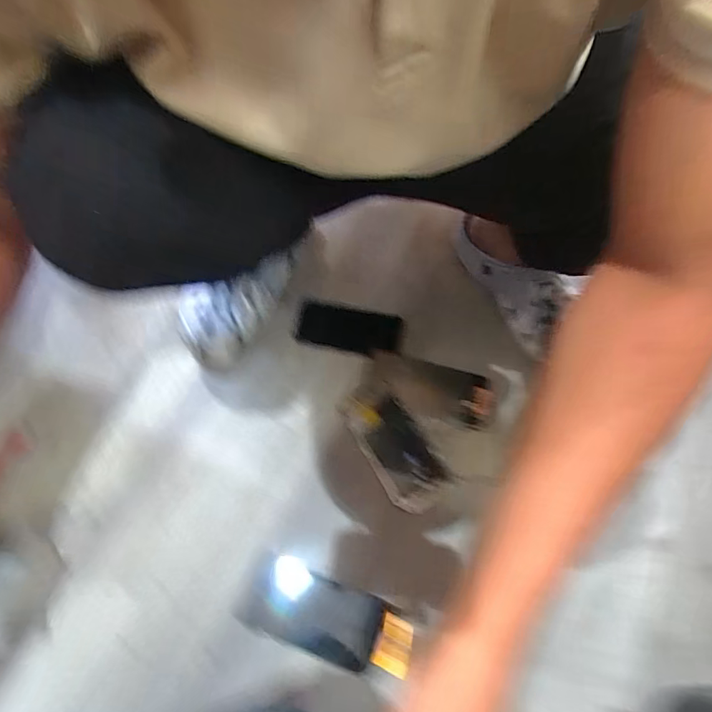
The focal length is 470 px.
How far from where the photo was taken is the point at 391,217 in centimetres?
72.5

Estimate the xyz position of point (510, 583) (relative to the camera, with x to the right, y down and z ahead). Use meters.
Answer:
(0.087, 0.128, 0.264)

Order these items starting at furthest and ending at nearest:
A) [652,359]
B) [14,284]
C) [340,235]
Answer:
1. [340,235]
2. [14,284]
3. [652,359]

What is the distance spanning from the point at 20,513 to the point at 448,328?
0.57m

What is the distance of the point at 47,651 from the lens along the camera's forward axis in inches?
19.15

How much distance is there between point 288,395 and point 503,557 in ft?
1.26

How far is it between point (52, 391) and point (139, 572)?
0.26 m

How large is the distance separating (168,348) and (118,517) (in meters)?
0.22

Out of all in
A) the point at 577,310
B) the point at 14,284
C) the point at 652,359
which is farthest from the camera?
the point at 14,284

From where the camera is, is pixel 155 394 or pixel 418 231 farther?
pixel 418 231

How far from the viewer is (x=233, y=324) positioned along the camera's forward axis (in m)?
0.60

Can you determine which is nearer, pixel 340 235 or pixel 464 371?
pixel 464 371

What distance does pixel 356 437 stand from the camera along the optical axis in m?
0.59

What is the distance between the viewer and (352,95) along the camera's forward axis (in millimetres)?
243

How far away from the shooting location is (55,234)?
0.31 m

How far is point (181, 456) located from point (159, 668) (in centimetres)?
22.1

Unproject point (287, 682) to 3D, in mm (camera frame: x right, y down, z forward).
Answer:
(-72, 345, 496)

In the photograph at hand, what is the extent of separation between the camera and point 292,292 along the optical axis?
66.1 centimetres

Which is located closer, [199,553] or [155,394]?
[199,553]

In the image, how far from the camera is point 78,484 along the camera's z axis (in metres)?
0.56

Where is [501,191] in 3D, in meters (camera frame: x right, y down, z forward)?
(0.194, -0.218, 0.624)

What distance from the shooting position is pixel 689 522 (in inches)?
21.11

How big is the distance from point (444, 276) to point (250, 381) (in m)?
0.31
